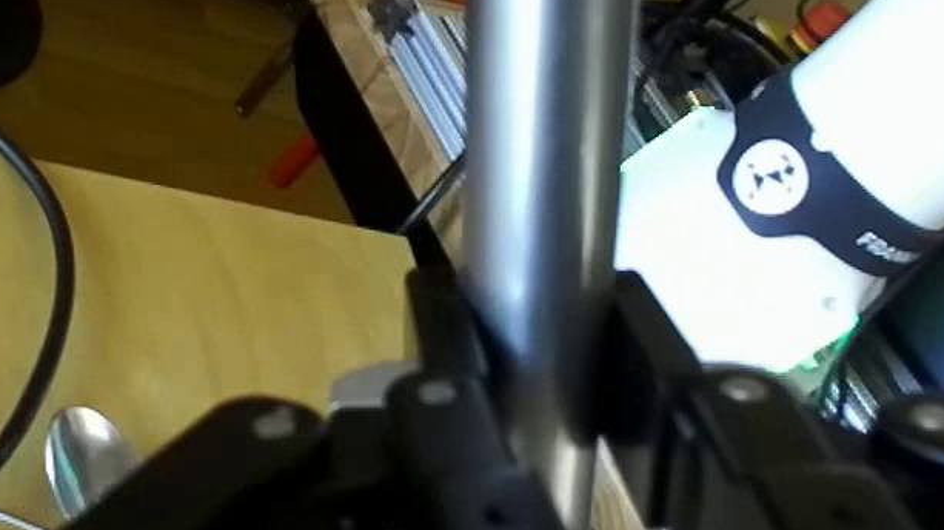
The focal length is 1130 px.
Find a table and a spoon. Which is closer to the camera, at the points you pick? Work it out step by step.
Table: pixel (197, 276), depth ≈ 50.5 cm
Spoon: pixel (87, 459), depth ≈ 39.1 cm
Comparison: 39.1 < 50.5
Closer: spoon
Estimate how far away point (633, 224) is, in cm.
61.1
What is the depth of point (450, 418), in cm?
12.2
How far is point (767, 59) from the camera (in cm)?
82.7
